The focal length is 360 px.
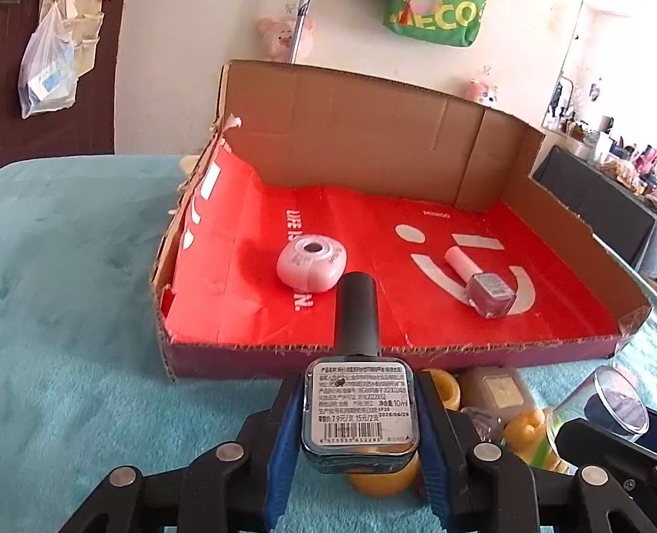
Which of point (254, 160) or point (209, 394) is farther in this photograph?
point (254, 160)

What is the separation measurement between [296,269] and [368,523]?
6.50 inches

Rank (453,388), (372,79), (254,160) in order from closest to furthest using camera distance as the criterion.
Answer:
(453,388), (372,79), (254,160)

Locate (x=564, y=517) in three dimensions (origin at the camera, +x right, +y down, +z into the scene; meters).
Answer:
(0.053, 0.057, 0.055)

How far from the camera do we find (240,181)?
13.32 inches

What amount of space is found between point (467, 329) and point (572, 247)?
0.173 m

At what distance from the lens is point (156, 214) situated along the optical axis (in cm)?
31.5

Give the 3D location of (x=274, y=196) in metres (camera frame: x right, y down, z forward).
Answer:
(-0.057, -0.075, 0.378)

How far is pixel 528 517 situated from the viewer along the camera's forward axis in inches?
1.95

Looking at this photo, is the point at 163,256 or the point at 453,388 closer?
the point at 163,256

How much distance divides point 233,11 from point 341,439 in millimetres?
1393

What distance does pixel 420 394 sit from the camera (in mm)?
101

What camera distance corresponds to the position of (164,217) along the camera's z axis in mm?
313

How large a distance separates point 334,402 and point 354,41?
132.6 cm

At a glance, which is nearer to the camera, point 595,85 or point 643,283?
point 643,283

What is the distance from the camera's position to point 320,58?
45.43 inches

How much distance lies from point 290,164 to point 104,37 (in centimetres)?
117.6

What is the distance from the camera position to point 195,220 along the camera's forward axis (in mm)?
247

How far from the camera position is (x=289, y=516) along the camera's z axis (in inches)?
5.25

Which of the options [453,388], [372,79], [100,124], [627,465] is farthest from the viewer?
[100,124]

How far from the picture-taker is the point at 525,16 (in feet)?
3.348

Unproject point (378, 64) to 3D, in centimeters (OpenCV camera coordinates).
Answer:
(16.7, -74.0, 117.6)

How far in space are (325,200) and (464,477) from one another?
0.332 m
